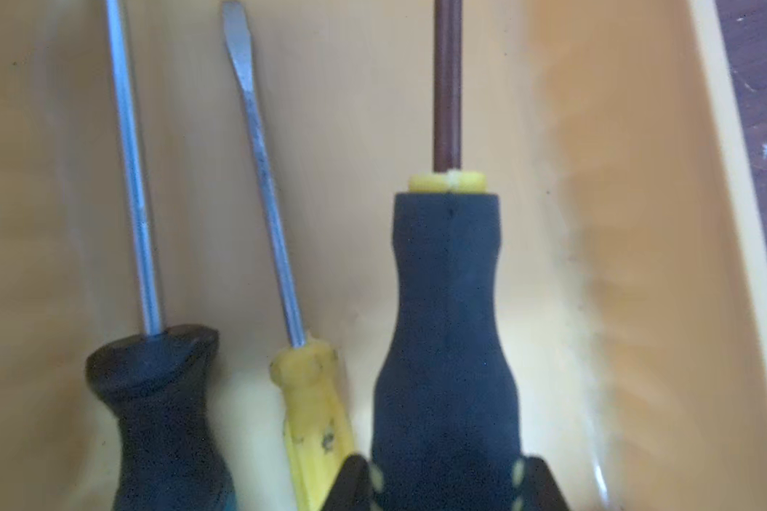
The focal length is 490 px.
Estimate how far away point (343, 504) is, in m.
0.067
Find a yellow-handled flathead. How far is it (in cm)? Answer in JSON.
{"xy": [318, 432], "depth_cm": 12.7}
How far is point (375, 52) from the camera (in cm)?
14.8
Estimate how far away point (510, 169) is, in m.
0.153
